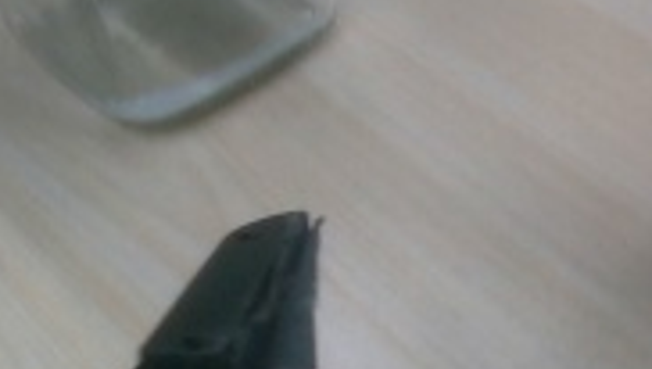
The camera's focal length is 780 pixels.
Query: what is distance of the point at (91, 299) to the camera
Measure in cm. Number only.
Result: 17.5
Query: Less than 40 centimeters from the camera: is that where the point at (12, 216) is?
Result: yes
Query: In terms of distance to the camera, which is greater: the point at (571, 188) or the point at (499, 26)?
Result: point at (499, 26)
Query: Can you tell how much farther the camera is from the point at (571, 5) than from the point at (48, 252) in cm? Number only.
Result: 4.4
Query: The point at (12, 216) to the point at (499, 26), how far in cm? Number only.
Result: 13.7
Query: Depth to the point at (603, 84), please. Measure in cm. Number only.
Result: 20.5
